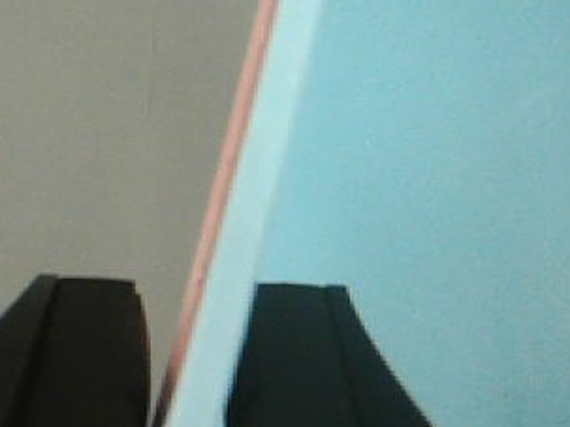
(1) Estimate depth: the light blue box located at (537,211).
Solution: The light blue box located at (537,211) sits about 194 millimetres away.
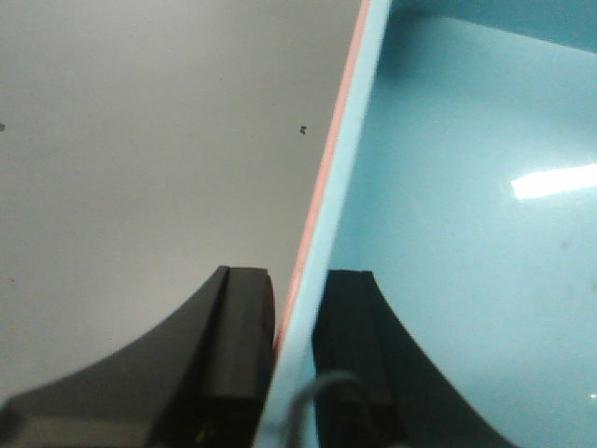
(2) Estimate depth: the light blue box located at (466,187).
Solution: The light blue box located at (466,187) sits about 193 millimetres away.
